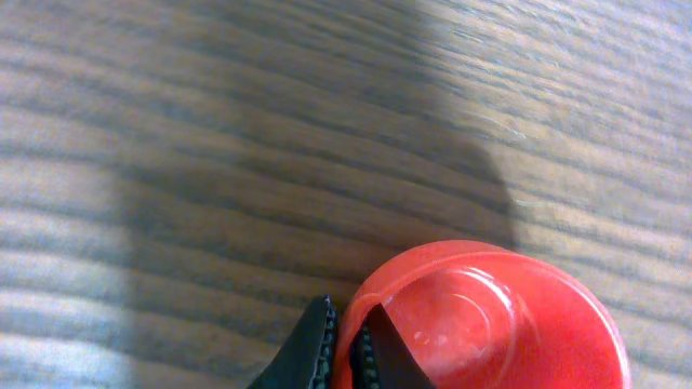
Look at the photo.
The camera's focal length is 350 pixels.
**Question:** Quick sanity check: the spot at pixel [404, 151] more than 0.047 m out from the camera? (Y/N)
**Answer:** Y.

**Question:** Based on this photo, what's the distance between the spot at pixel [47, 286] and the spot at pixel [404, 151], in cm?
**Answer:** 10.0 cm.

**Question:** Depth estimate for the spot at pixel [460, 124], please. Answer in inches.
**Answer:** 4.3 in.

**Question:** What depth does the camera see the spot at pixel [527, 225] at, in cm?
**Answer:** 11.4 cm.

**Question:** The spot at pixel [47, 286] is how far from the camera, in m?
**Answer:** 0.086 m.

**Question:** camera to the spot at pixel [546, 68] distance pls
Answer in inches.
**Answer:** 4.5 in.

